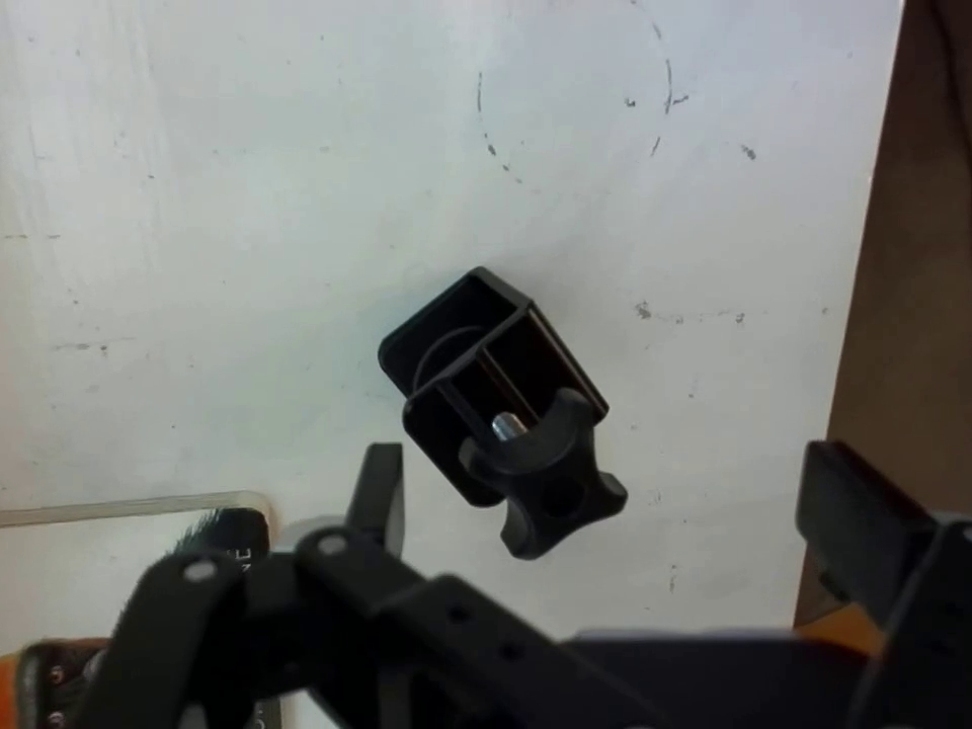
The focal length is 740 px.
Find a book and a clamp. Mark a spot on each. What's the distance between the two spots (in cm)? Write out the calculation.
Book: pixel (68, 566), depth: about 27.3 cm
Clamp: pixel (501, 391), depth: about 21.8 cm
Gap across the image: about 17.0 cm
Depth gap = 27.3 - 21.8 = 5.5 cm
Distance = sqrt(gap across the image^2 + depth gap^2) = sqrt(17.0^2 + 5.5^2) = 17.9 cm
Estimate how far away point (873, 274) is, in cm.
136.7
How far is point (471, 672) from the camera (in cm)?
8.1
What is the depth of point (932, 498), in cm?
157.2
